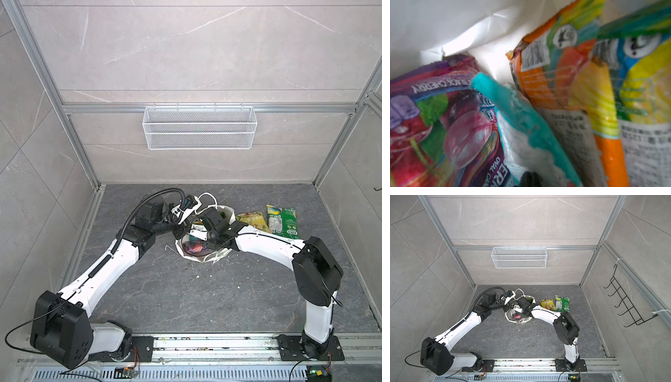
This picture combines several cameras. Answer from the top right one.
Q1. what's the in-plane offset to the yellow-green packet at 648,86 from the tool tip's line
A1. Right 0.049 metres, up 0.068 metres

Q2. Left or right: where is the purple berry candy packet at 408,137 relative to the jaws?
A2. Left

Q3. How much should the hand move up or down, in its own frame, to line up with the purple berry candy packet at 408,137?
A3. Up 0.042 metres

